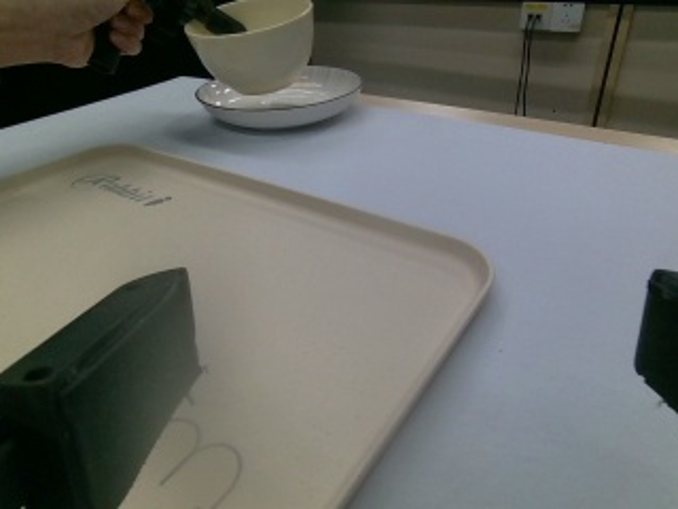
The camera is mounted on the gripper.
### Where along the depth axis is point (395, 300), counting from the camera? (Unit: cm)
24.0 cm

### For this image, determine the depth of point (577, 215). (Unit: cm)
29.8 cm

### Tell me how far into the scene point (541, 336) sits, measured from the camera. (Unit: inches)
8.4 in

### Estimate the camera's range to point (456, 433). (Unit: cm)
17.7 cm

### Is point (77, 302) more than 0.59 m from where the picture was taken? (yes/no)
no

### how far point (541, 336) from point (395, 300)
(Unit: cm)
7.4 cm

